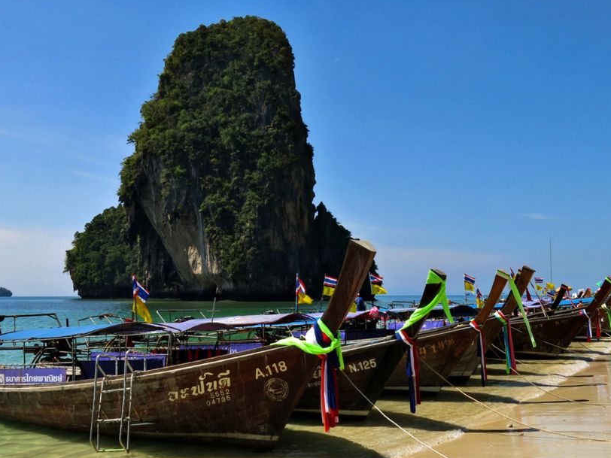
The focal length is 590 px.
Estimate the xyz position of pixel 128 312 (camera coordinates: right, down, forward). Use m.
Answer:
(-16.15, 7.62, 54.46)

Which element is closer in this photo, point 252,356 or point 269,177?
point 252,356

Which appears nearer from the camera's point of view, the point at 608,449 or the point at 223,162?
the point at 608,449

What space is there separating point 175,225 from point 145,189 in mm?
6963

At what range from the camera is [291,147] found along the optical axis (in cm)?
7154

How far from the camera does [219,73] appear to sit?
7487 cm

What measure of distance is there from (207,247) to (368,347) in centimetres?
6214

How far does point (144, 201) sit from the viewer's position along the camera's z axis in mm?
75533

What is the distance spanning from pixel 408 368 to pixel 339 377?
1.28 meters

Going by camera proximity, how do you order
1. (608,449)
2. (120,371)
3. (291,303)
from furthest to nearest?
(291,303), (120,371), (608,449)

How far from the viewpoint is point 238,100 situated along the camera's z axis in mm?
72485

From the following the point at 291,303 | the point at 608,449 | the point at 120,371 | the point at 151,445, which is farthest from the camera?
the point at 291,303

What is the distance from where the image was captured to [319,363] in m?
7.34

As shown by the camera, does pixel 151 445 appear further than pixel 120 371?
No

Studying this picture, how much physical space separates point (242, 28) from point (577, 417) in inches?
2933

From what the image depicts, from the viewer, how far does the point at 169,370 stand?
7727 mm

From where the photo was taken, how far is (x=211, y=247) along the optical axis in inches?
2724

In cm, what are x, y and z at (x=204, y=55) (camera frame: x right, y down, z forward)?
(-1277, -2199, 7496)

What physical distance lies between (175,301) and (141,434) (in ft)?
222

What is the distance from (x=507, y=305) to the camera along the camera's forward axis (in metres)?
11.5

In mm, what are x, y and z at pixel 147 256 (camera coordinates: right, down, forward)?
(-21104, 3627, 79894)

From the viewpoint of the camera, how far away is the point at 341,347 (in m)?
9.25

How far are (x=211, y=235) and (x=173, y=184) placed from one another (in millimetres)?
7612
